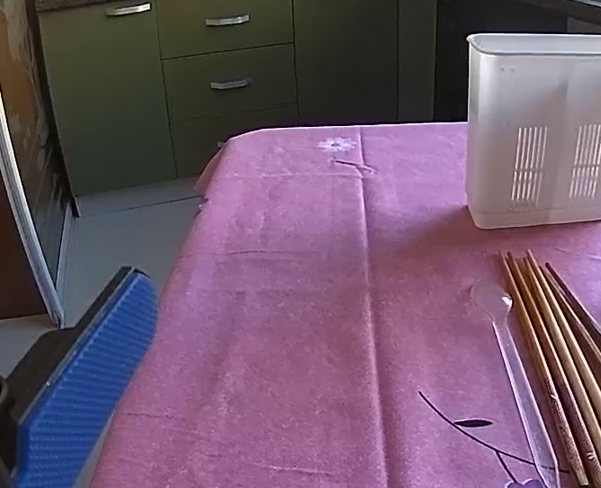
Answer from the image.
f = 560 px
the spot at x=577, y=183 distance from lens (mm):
424
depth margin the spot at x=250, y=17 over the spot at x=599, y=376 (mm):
1430
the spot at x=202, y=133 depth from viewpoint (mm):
1911
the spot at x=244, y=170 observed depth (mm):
588
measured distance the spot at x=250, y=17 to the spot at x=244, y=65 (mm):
167
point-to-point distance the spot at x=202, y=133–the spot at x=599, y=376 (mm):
1758
